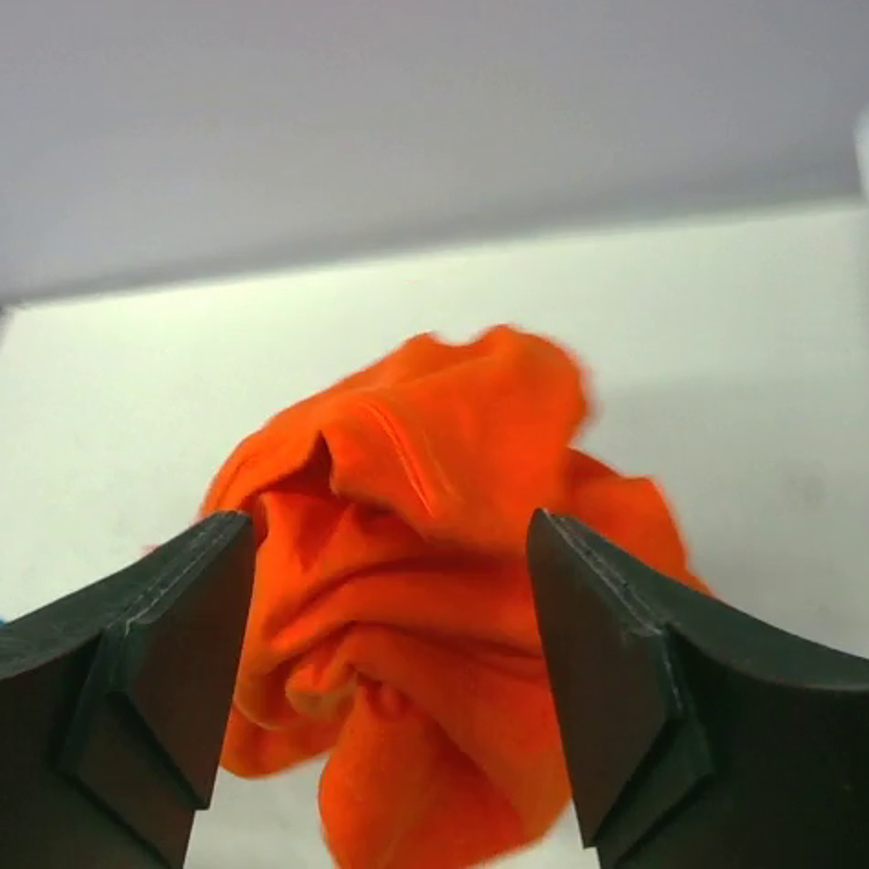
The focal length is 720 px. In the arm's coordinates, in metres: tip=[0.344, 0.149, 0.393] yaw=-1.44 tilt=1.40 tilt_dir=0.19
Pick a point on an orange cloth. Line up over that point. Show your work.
Orange cloth: at (392, 489)
Spot straight below the gripper: (478, 620)
Offset right in the picture ≈ -0.017 m
Offset up in the picture ≈ 0.033 m
Picture right, in the arm's axes = (cos(yaw), sin(yaw)) = (cos(-1.44), sin(-1.44)) = (0.130, -0.991)
Picture up, in the arm's axes = (-sin(yaw), cos(yaw)) = (0.991, 0.130)
Move = offset right × picture right + offset up × picture up = -0.017 × (0.130, -0.991) + 0.033 × (0.991, 0.130) = (0.030, 0.021) m
Goal = tip + move = (0.344, 0.149) + (0.030, 0.021) = (0.374, 0.170) m
Length of the move = √(0.030² + 0.021²) = 0.037 m
Lined up to begin with (within 0.02 m)? 0.037 ≥ 0.02, so no
